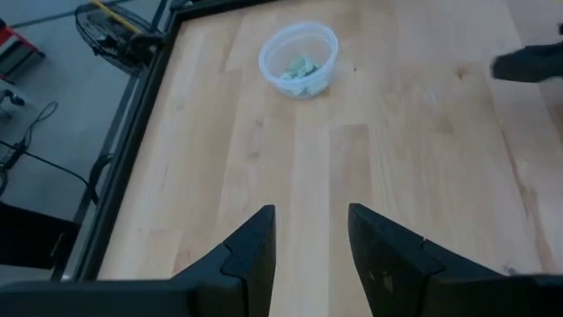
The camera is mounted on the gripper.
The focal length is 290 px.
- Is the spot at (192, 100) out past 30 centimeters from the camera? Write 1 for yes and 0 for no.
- 1
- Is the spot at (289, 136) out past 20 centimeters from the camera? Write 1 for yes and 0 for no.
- 1
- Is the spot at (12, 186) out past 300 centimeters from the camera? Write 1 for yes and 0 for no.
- 0
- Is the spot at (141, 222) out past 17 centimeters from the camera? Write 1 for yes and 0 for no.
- 1
